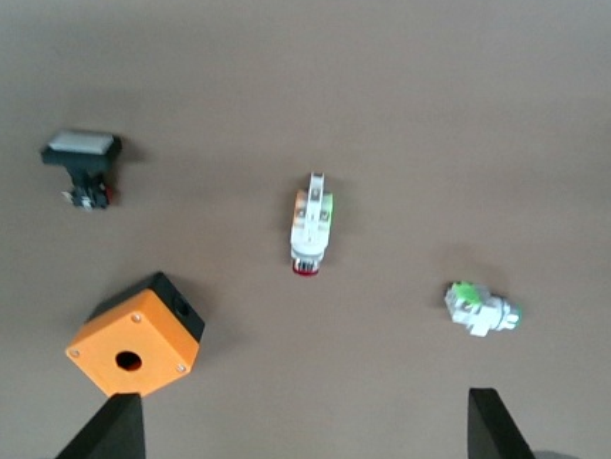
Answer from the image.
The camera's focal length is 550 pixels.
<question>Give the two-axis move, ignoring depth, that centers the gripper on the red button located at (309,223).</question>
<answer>left by 1.8 cm, up by 1.6 cm</answer>
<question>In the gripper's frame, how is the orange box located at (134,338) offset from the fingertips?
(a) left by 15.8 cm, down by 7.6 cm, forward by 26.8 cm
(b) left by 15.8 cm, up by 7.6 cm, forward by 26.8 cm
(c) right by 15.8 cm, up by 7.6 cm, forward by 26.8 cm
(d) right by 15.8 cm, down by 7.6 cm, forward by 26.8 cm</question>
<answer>(a) left by 15.8 cm, down by 7.6 cm, forward by 26.8 cm</answer>
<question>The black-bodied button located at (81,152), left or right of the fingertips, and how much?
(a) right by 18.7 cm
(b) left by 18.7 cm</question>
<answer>(b) left by 18.7 cm</answer>
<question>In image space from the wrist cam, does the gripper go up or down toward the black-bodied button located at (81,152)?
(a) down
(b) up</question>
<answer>(b) up</answer>
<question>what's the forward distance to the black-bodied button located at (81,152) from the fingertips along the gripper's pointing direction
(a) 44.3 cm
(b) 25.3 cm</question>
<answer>(b) 25.3 cm</answer>
